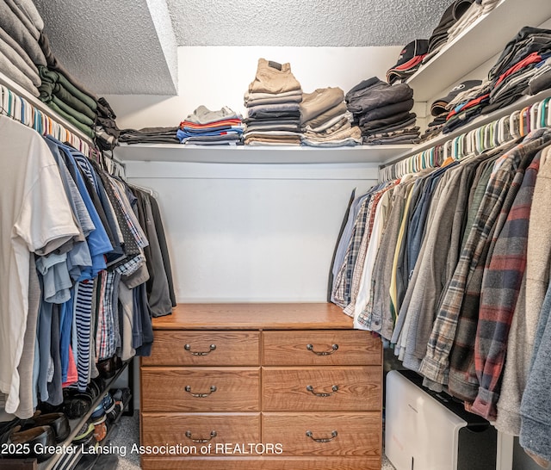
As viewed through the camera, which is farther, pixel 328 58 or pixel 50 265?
pixel 328 58

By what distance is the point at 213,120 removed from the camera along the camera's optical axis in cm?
171

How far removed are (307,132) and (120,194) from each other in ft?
3.31

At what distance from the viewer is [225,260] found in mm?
2078

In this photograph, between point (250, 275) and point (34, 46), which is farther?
point (250, 275)

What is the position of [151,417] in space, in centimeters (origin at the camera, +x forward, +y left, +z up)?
(153, 59, -86)

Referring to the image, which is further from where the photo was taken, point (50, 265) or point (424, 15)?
point (424, 15)

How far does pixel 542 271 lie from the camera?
704 mm

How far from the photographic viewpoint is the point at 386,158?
1.96m

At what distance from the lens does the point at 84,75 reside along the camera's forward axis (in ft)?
5.84

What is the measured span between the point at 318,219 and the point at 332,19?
113cm

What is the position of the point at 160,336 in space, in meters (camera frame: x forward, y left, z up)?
(1.53, 0.54, -0.48)

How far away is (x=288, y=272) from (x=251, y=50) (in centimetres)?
142

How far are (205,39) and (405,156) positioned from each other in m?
1.37

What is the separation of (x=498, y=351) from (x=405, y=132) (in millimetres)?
1286

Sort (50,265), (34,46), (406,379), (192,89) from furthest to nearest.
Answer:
(192,89) > (406,379) > (34,46) > (50,265)

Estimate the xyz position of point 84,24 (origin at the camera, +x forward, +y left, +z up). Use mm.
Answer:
(1396, 826, 912)

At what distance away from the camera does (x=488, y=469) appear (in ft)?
3.95

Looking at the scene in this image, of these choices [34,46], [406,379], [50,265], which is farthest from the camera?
[406,379]

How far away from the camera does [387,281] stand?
1.31m

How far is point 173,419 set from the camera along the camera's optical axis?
1532 millimetres

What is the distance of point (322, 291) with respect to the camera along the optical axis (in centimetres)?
210

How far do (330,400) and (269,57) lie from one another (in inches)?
78.3
